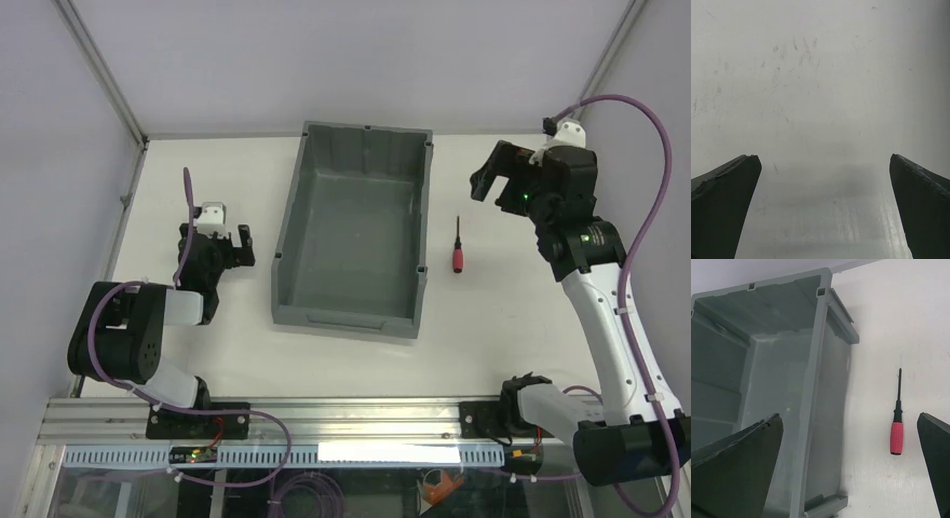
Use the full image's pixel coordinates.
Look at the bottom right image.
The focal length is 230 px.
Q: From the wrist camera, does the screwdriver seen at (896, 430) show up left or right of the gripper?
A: right
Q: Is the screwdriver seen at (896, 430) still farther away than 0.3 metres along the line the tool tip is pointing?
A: no
